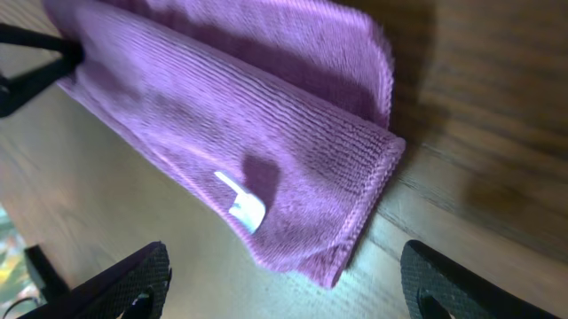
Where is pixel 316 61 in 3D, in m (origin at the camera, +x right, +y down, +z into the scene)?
(0.015, -0.042, 0.125)

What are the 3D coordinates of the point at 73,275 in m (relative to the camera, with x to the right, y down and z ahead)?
(-0.324, 0.182, 0.443)

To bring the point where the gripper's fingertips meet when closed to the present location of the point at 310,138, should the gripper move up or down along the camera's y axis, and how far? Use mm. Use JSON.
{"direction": "up", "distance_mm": 43}

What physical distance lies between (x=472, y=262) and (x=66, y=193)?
44.3 centimetres

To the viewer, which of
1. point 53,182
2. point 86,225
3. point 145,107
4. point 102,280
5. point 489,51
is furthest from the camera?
point 53,182

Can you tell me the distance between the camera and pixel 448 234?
0.111 metres

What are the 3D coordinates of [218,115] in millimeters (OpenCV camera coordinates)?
(-32, -22, 149)

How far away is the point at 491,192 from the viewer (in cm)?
10.0

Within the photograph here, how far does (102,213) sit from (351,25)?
0.323 m

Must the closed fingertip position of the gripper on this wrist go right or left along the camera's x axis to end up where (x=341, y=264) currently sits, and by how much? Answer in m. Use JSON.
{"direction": "right", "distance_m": 0.027}

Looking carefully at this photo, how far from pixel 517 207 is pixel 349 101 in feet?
0.230

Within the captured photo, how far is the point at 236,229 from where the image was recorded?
6.33 inches

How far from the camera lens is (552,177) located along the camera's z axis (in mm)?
90

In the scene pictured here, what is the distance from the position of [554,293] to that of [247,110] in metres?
0.132

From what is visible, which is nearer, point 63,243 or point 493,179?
point 493,179

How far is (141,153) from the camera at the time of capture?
215 mm

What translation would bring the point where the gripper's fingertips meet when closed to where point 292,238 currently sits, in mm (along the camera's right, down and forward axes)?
(5, 4, 43)

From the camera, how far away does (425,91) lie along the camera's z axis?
0.105 m

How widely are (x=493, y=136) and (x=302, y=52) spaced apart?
0.265 ft

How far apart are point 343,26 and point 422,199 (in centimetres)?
7.5

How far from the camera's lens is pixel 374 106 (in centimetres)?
11.2

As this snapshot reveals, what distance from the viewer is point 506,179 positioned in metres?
0.096

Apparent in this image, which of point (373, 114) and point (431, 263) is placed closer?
point (431, 263)

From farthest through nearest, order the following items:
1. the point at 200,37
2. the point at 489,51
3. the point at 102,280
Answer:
the point at 200,37 → the point at 489,51 → the point at 102,280

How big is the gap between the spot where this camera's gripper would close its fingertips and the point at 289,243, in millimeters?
44

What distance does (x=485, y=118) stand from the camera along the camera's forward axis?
3.79 inches

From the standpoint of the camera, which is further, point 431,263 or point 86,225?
point 86,225
